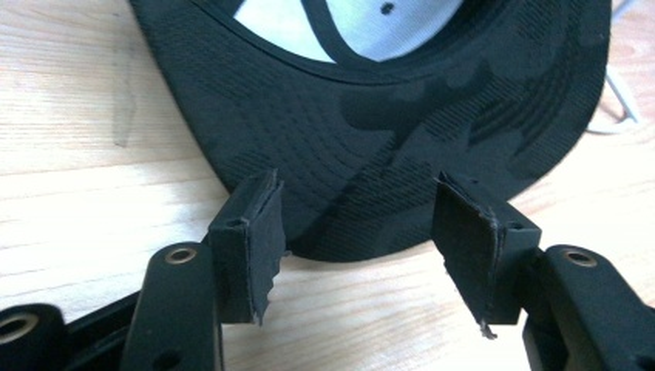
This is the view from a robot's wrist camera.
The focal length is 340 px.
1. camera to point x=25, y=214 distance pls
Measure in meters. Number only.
0.116
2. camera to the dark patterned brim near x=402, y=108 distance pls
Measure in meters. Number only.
0.143
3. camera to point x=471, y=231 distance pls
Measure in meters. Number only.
0.082
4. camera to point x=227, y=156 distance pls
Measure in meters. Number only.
0.124
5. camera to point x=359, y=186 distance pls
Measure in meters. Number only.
0.137
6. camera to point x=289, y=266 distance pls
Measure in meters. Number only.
0.129
